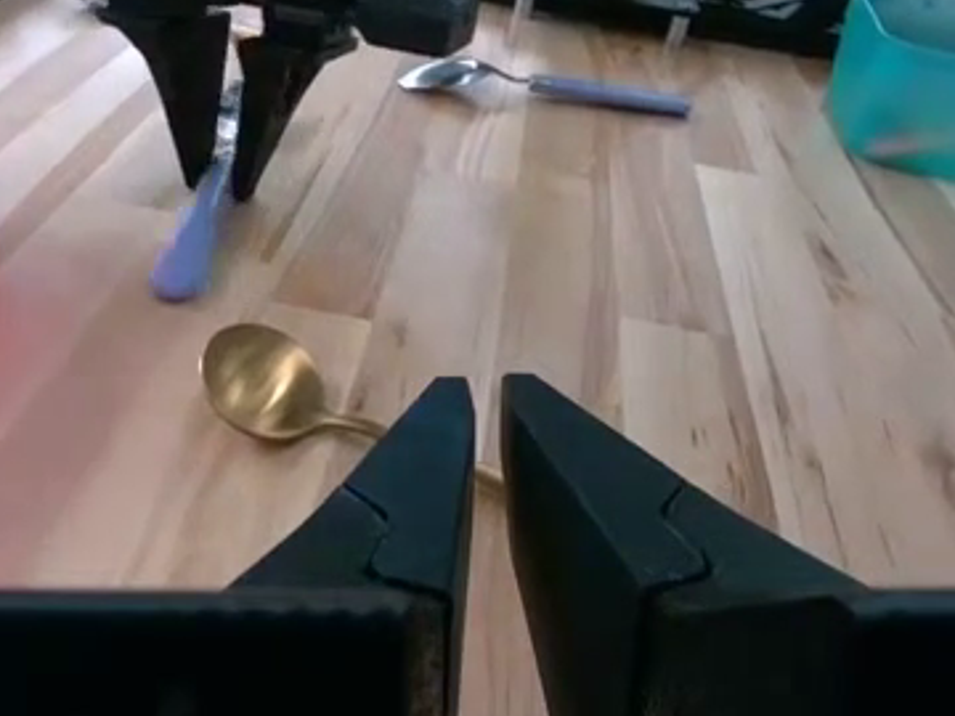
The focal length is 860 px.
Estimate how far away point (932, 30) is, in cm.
50.2
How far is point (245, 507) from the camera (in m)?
0.227
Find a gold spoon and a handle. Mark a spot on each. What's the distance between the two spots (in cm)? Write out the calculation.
Gold spoon: at (263, 383), depth: about 25.4 cm
Handle: at (563, 88), depth: about 47.4 cm
Difference in the image plane: about 18.3 cm
Depth difference = 47.4 - 25.4 = 22.0 cm
Total distance = sqrt(difference in the image plane^2 + depth difference^2) = sqrt(18.3^2 + 22.0^2) = 28.6 cm
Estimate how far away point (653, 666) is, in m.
0.059
